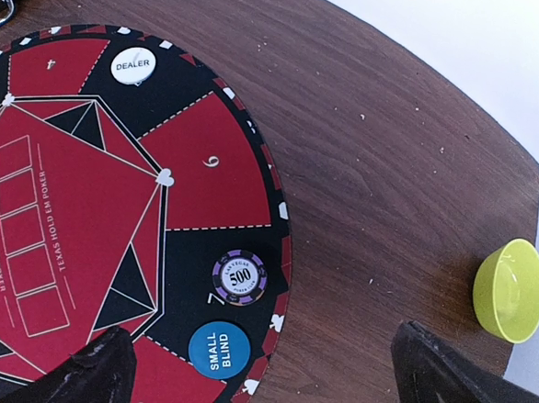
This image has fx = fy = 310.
[request] Lateral shift needed to align the end effector with the yellow bowl at pixel (510,284) (centimetres)? Answer in JSON. Positive means right.
[reply] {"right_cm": 29.8}
[request] Is the blue button at pixel (219,345) on the gripper's right or left side? Answer in JSON.
[reply] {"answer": "left"}
[request] if the hand moves 30 cm straight ahead, does it still fall short of the yellow bowl at pixel (510,284)
Answer in JSON.
[reply] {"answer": false}
